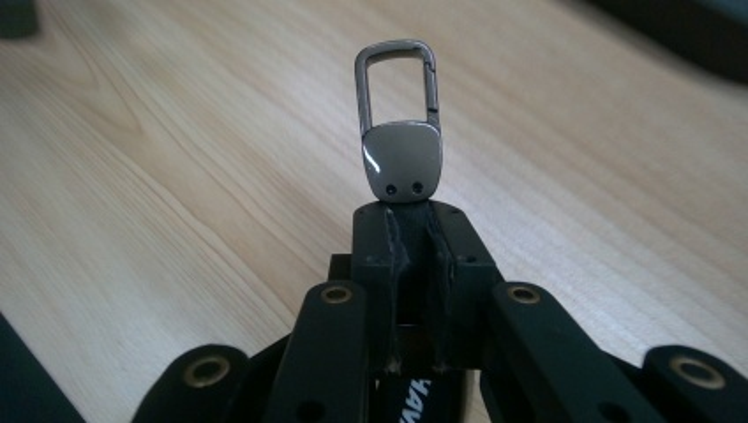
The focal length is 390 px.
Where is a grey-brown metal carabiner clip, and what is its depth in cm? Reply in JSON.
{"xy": [401, 145], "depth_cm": 8.1}
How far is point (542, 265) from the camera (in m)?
0.165
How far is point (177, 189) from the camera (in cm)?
18.3
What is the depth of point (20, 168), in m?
0.191
